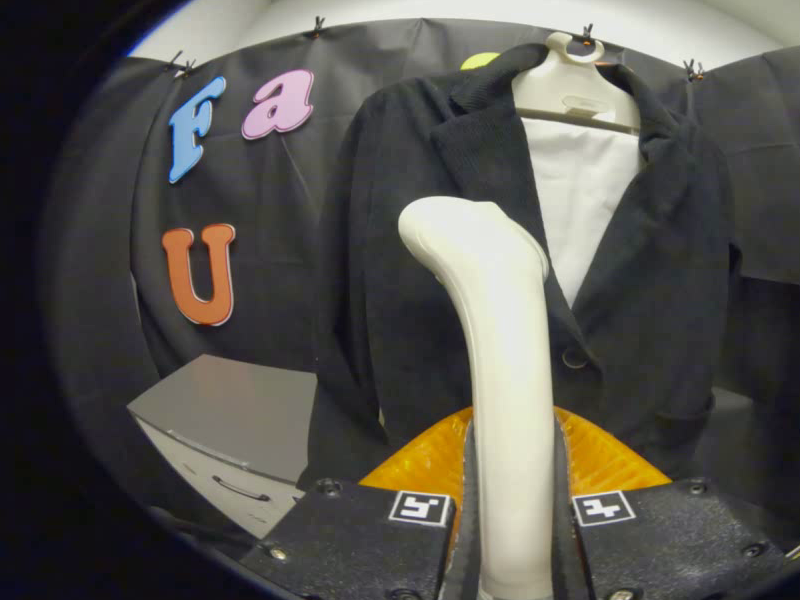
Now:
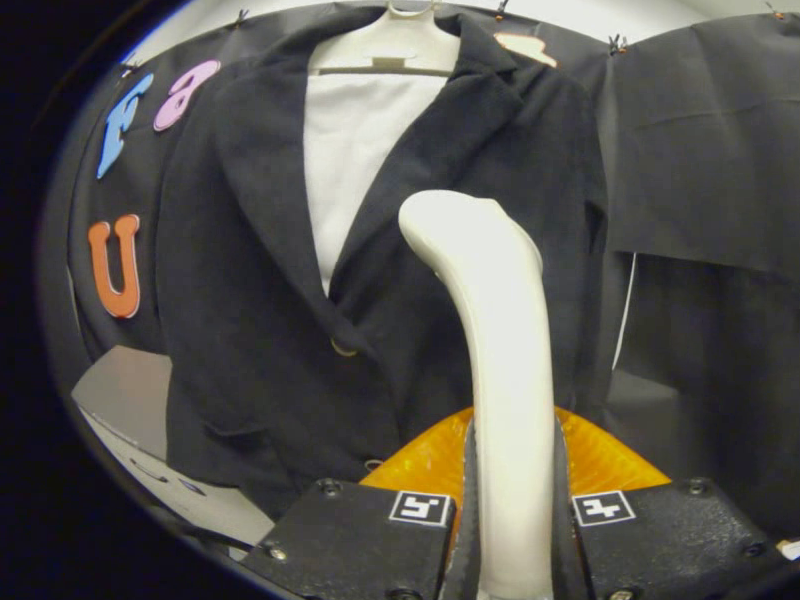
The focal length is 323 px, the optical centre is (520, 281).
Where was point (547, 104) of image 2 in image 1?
[701, 159]
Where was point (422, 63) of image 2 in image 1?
[609, 117]
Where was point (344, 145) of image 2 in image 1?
[568, 192]
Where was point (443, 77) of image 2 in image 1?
[632, 135]
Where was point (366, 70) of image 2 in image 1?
[560, 118]
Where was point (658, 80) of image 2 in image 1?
[738, 109]
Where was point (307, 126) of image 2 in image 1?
[535, 171]
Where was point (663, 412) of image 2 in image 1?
[739, 420]
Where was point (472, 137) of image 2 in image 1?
[671, 196]
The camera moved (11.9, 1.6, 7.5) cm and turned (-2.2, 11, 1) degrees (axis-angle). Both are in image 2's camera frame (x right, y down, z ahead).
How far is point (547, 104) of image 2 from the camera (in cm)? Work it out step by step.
Match in image 1: (701, 159)
Lens distortion: too large to triangulate
Depth: about 23.6 cm
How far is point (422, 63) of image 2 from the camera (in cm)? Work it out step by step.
Match in image 1: (609, 117)
Lens distortion: too large to triangulate
Depth: about 20.5 cm
